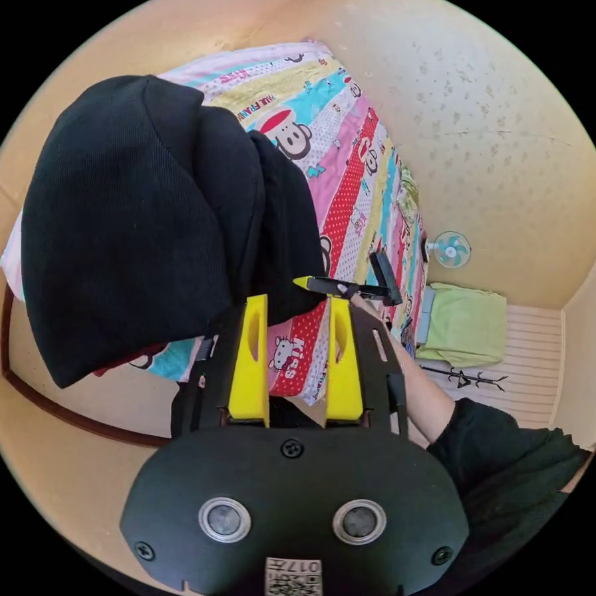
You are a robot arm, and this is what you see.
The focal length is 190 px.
(1) Let me know the depth of the surface at 317,313.
Solution: 49.8 cm
(2) What depth does the camera see the surface at 304,348 at?
Solution: 46.8 cm
(3) Determine whether the surface at 453,291 is positioned at a distance of less than 370 cm from the camera.
Solution: yes
(4) Using depth, how far is the surface at 463,326 from the surface at 317,313?
Solution: 239.1 cm
(5) distance from the surface at 341,442 to the surface at 338,402?
Solution: 1.8 cm
(6) Report the depth value at the surface at 463,326.
Solution: 175.8 cm
(7) Guess how far the surface at 224,460 is from the lens.
Solution: 4.0 cm
(8) Need depth of the surface at 341,442 from the camera.
Solution: 4.6 cm
